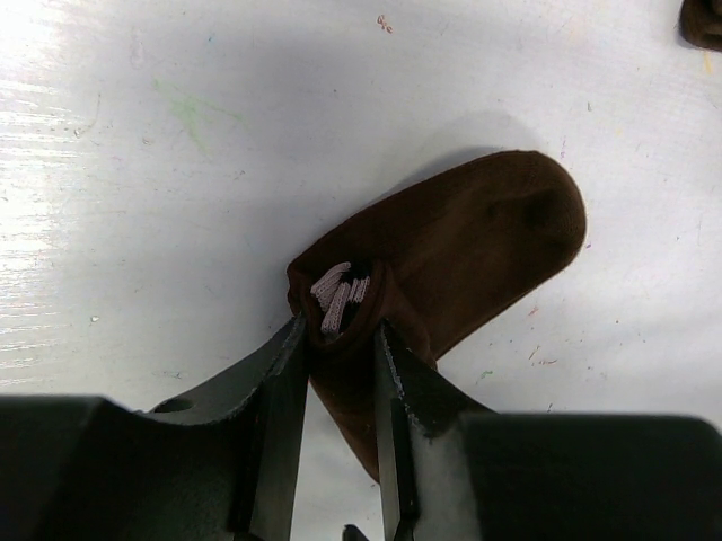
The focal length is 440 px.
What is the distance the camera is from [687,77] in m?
0.20

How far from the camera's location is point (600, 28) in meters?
0.17

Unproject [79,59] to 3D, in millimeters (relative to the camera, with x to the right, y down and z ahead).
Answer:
(-68, -52, 106)

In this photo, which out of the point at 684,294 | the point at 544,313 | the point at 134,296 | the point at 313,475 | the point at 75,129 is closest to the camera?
the point at 75,129

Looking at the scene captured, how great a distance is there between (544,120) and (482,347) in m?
0.10

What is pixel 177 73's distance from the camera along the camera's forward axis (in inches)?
4.54

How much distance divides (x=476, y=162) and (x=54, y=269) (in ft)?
0.44

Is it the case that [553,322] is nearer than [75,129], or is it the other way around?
[75,129]

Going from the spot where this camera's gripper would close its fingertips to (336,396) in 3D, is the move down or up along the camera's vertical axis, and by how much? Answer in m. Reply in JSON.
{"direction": "down", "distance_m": 0.024}

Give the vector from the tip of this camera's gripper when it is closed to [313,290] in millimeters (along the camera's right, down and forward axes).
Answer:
(-9, -12, -5)

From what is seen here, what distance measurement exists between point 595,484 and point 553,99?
0.565ft

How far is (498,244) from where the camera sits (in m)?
0.17

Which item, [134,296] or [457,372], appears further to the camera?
[457,372]

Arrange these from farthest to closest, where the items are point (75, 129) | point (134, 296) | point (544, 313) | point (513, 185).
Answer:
point (544, 313) > point (513, 185) > point (134, 296) > point (75, 129)

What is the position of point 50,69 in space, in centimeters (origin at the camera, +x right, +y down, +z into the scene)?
(-7.4, -4.9, 10.4)

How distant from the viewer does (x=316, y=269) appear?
5.95 inches

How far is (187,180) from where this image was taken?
0.418ft

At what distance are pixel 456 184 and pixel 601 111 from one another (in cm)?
8.5

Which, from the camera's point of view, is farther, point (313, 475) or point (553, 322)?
point (553, 322)

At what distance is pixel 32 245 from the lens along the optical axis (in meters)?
0.12

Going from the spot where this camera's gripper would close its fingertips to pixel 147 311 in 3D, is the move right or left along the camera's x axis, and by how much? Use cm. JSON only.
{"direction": "left", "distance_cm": 6.1}

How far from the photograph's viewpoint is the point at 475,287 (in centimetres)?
17.8

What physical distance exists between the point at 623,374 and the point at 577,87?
195 mm

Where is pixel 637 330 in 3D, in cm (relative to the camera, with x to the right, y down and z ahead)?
(16.9, 3.5, 26.6)

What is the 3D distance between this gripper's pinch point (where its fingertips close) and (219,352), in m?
0.04

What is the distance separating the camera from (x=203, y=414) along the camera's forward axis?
68 millimetres
